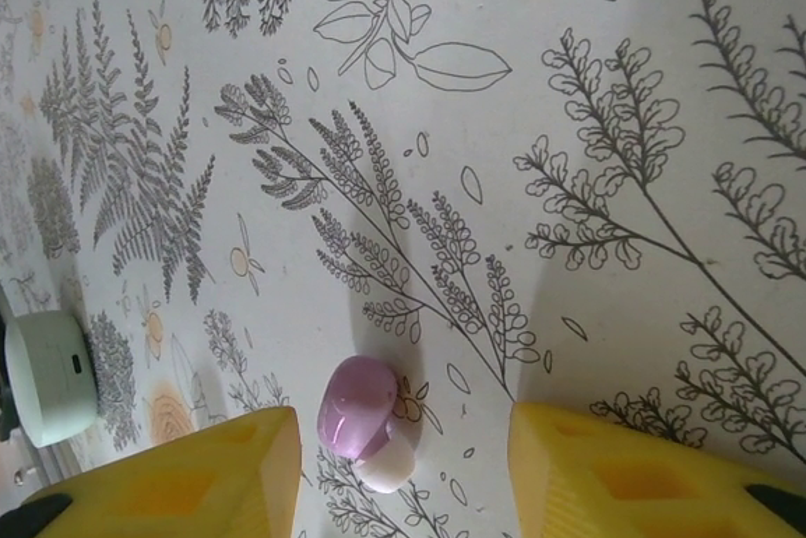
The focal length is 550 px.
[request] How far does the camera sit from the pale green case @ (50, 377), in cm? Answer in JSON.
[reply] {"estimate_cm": 23.2}
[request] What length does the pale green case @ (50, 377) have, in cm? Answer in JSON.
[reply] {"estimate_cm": 5.7}
